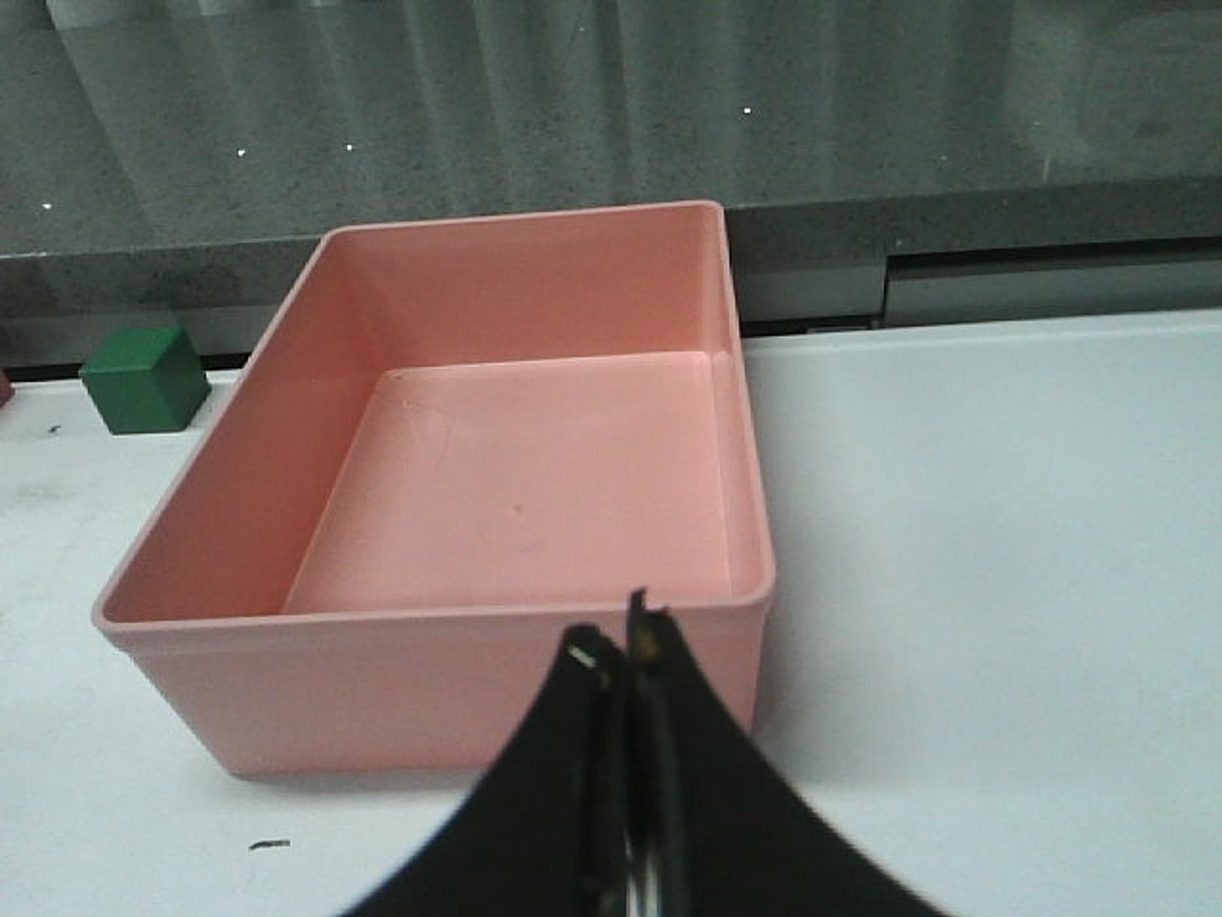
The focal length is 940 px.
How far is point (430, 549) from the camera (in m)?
0.485
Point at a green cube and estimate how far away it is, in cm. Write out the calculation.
Location: (146, 381)
Edge pixels: (142, 330), (147, 431)
Span in pixels = √((147 − 142)² + (431 − 330)²) = 101 px
Physical span ≈ 6.4 cm
Depth = focal length × physical span / span in pixels = 940 × 6.4 / 101 = 59.6 cm
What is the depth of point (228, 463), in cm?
42.4
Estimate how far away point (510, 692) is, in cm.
34.8
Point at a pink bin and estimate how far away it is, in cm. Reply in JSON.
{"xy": [482, 434], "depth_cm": 55.8}
